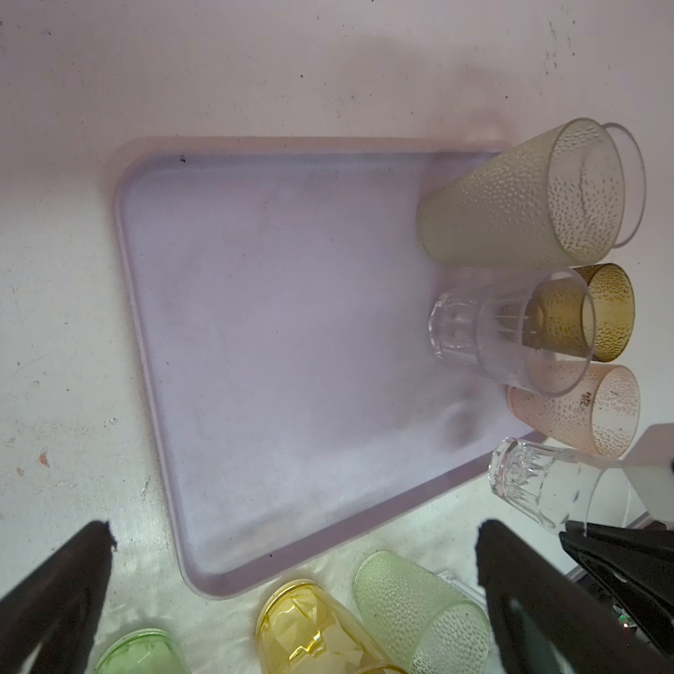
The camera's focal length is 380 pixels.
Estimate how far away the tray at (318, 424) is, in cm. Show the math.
Physical span ≈ 27.1 cm
Edge pixels: (300, 152), (351, 537)
Apparent span = √((351 − 300)² + (537 − 152)²) = 388 px
Depth = focal length × physical span / apparent span = 380 × 27.1 / 388 = 26.5 cm
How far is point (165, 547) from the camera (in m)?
0.244
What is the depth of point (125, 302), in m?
0.226
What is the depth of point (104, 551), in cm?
9.4
